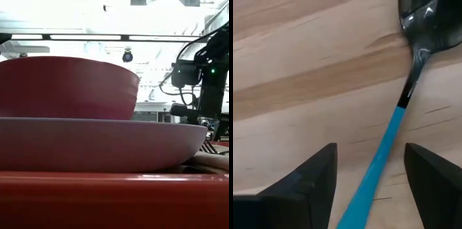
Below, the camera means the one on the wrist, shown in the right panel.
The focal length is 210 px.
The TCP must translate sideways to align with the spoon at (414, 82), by 0.021 meters to the right.
